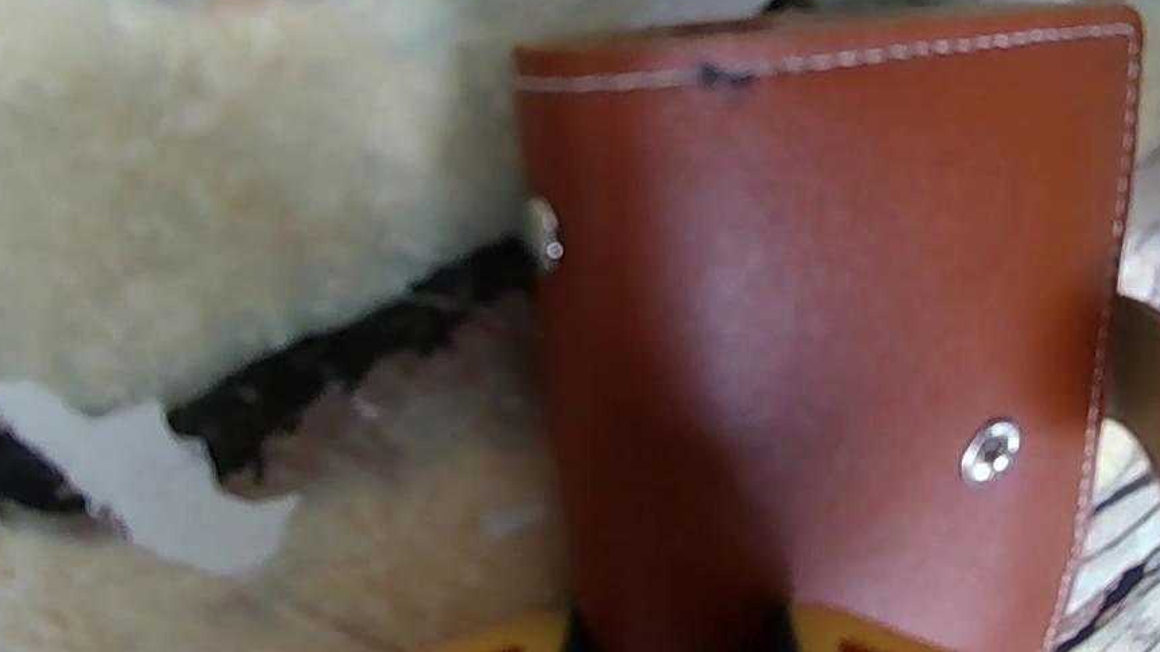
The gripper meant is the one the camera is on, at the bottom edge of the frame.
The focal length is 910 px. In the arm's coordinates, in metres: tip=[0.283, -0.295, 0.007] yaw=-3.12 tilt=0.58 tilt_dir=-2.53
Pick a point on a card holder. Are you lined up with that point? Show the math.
Card holder: at (827, 287)
Going straight down, the gripper lands at: (633, 609)
Error right in the picture ≈ 0.012 m
Error up in the picture ≈ 0.040 m
Picture right, in the arm's axes = (cos(yaw), sin(yaw)) = (cos(-3.12), sin(-3.12)) = (-1.000, -0.022)
Picture up, in the arm's axes = (-sin(yaw), cos(yaw)) = (0.022, -1.000)
Move = error right * picture right + error up * picture up = 0.012 * (-1.000, -0.022) + 0.040 * (0.022, -1.000) = (-0.011, -0.040) m
Goal = tip + move = (0.283, -0.295) + (-0.011, -0.040) = (0.272, -0.335) m
Length of the move = sqrt((-0.011)^2 + (-0.040)^2) = 0.041 m
Lined up (within 0.02 m)? 0.041 >= 0.02, so no
